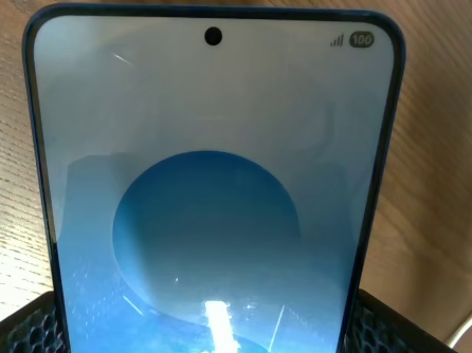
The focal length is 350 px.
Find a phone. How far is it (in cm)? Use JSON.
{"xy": [212, 110], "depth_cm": 7.1}
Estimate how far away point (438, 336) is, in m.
0.47
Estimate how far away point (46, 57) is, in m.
0.07
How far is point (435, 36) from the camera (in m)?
0.27
